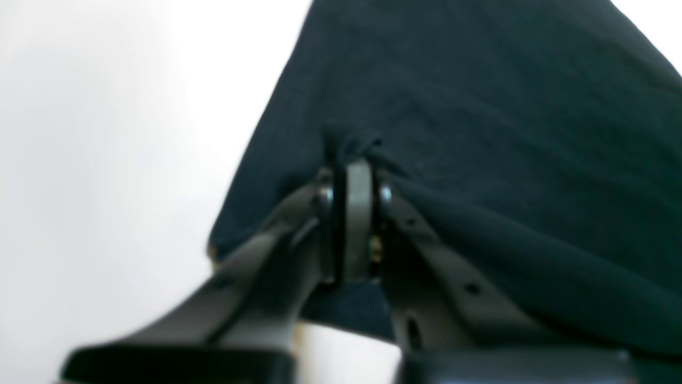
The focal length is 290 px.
I want the depth gap: how far behind the point at column 71, row 171 is the point at column 447, row 116 in centimeters? Number only.

4.4

If I'm looking through this camera, how far away is the point at column 79, row 109 in centimeters? Number only.

15.4

What distance separates the point at column 152, row 132 from the camera in centimeters? Number only.

16.0

Is the point at column 136, row 82 more than 10cm from where the picture was taken? Reply YES or NO.

YES

